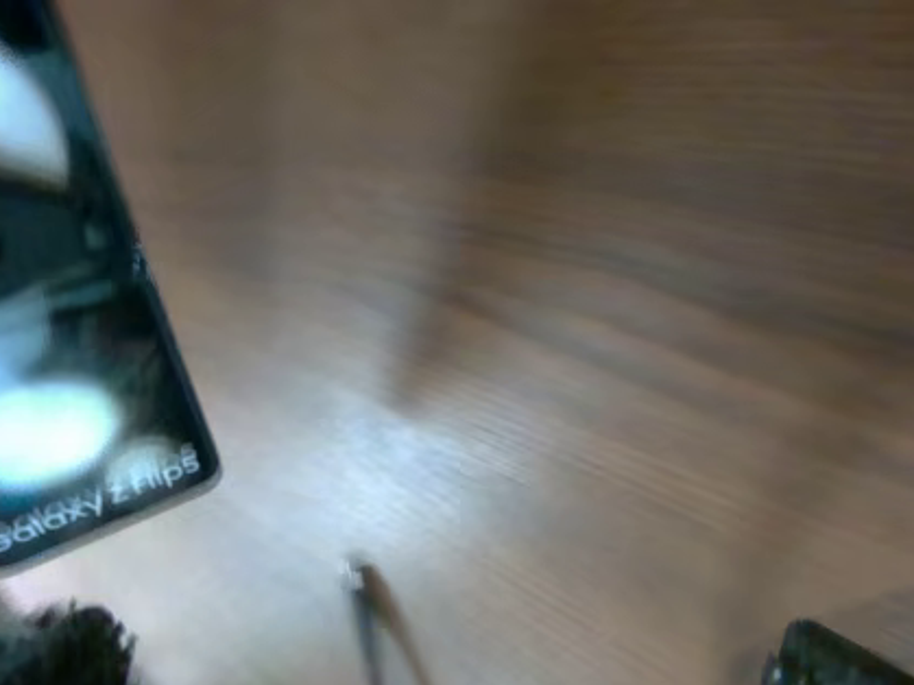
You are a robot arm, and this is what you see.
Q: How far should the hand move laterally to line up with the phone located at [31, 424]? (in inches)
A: Left: 4.1 inches.
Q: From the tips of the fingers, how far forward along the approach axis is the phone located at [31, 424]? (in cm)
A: Approx. 8.3 centimeters.
